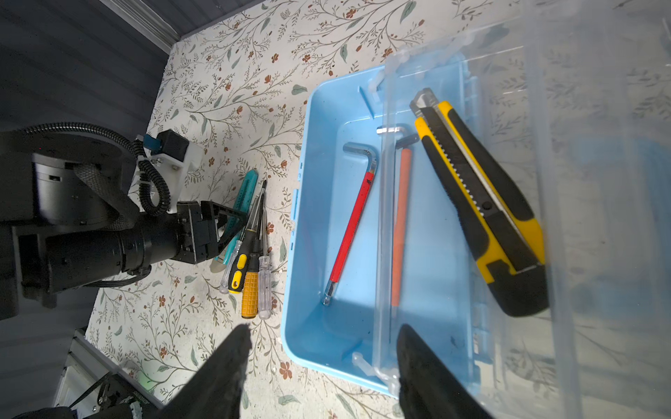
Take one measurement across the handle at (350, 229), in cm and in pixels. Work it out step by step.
True size ≈ 12.7 cm
Edge pixels: (333, 281), (371, 172)
Size in the image = √((371 - 333)² + (281 - 172)²) = 115 px
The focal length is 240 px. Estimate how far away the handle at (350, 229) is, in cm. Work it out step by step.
Depth = focal length × true size / size in the image = 240 × 12.7 / 115 = 26.5 cm
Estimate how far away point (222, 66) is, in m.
0.501
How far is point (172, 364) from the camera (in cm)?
37.4
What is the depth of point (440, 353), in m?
0.216
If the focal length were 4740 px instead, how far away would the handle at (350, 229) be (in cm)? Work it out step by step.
Depth = focal length × true size / size in the image = 4740 × 12.7 / 115 = 523.5 cm
